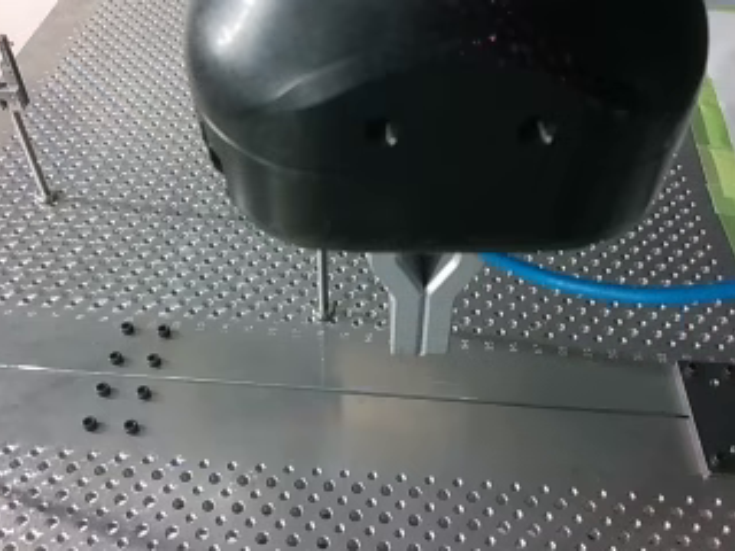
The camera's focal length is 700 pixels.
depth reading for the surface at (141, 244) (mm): 642
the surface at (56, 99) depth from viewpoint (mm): 796
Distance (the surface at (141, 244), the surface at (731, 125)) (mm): 667
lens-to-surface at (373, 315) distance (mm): 593
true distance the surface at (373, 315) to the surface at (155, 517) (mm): 233
